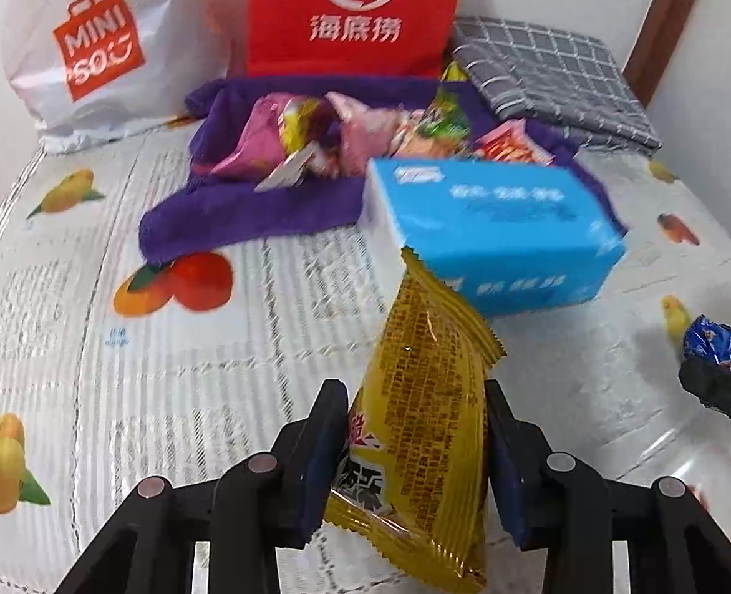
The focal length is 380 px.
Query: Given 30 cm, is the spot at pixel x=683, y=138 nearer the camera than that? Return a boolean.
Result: False
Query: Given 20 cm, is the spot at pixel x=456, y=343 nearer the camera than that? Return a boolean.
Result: True
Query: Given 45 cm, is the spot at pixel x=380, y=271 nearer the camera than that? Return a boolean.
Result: True
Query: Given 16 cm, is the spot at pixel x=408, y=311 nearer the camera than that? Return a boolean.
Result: True
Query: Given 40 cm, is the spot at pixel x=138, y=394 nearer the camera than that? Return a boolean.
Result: True
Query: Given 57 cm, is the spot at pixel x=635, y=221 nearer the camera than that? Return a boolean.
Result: True
